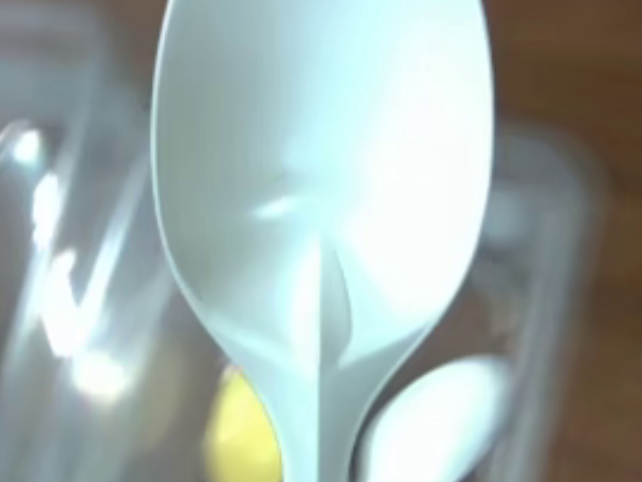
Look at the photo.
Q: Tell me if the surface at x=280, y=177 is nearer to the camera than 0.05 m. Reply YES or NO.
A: NO
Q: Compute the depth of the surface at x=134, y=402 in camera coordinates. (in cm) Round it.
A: The depth is 32 cm.
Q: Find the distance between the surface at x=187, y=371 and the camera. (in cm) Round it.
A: Somewhere near 32 cm.
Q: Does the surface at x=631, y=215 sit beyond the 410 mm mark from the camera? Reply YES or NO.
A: NO
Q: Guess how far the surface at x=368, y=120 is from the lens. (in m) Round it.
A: The surface at x=368, y=120 sits about 0.12 m away.
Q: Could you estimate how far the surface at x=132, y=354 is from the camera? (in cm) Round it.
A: I'd say 33 cm.
